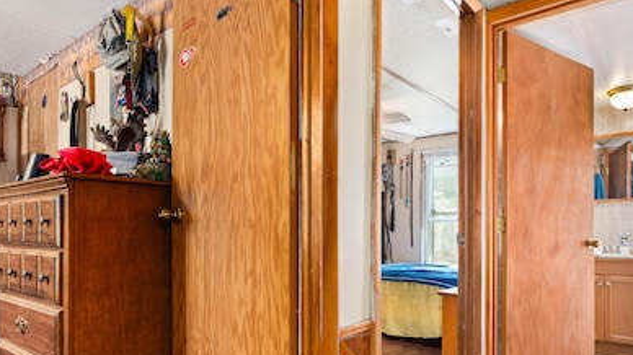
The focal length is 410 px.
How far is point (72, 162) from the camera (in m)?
1.566
